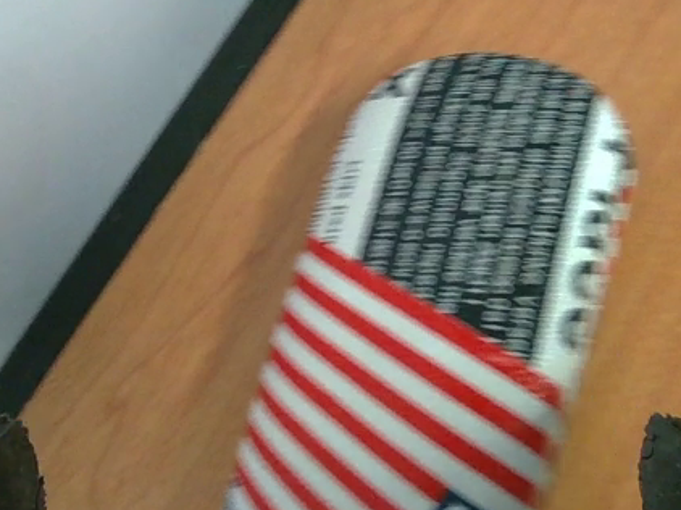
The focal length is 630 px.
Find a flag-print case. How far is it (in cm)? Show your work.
Pixel: (420, 376)
Edges: (282, 311), (570, 396)
Apparent size = √((570 − 282)² + (396 − 311)²) = 300 px
True size ≈ 5.9 cm
Depth = focal length × true size ÷ apparent size = 630 × 5.9 ÷ 300 = 12.4 cm
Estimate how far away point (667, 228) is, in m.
0.139
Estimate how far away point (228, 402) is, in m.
0.168
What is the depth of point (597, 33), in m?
0.158
